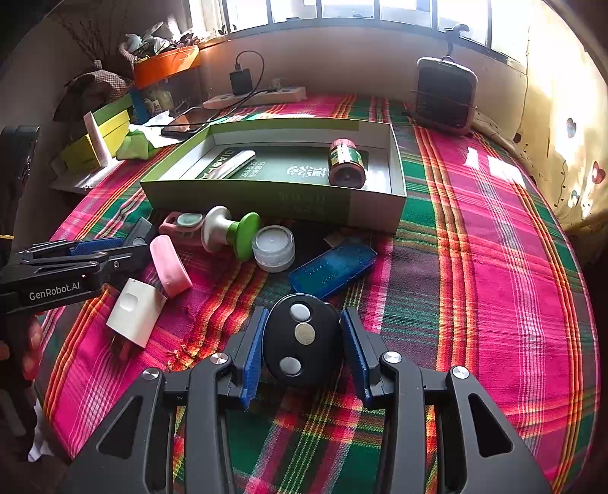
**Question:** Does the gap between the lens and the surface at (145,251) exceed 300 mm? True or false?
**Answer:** false

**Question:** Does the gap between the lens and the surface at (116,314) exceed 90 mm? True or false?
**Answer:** true

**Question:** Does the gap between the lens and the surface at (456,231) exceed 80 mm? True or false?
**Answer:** true

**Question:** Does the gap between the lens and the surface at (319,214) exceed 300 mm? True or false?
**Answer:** false

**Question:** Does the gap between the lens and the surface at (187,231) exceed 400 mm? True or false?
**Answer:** false

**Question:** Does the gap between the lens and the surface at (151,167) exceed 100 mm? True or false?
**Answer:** true

